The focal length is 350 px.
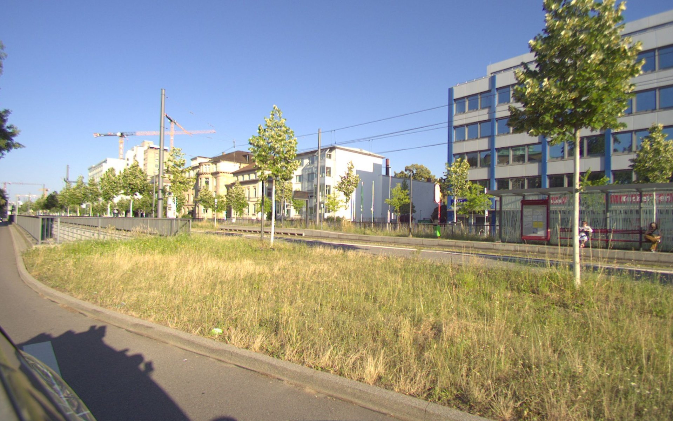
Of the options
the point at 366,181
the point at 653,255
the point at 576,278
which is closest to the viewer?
the point at 576,278

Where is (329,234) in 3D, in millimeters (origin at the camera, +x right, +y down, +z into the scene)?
(-564, 1766, 26911)

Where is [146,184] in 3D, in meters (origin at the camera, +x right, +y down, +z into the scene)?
(-15.36, -2.07, 28.02)

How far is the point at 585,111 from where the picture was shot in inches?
239

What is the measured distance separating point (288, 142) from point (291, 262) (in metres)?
5.15

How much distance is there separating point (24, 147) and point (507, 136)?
182 ft

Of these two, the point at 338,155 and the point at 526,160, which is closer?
the point at 526,160

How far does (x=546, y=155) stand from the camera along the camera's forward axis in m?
35.6

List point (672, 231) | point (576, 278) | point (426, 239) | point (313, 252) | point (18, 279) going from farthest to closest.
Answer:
point (426, 239) → point (672, 231) → point (313, 252) → point (18, 279) → point (576, 278)

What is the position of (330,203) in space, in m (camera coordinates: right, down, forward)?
(-0.86, -0.95, 50.54)

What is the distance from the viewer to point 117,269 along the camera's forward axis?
349 inches

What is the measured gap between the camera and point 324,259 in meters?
10.7

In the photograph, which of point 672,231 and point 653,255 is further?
point 672,231

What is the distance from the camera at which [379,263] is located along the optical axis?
9450 mm

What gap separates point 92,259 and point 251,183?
228 feet

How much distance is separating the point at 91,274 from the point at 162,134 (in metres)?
17.8

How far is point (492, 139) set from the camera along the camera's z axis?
3949 cm

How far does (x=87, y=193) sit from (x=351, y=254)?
44.1m

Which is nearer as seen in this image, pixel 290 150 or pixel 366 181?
pixel 290 150

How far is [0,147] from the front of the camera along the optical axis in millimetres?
35568

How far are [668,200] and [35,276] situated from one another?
2234 centimetres

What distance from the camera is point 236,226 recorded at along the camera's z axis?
1596 inches

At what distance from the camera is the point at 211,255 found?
1211cm
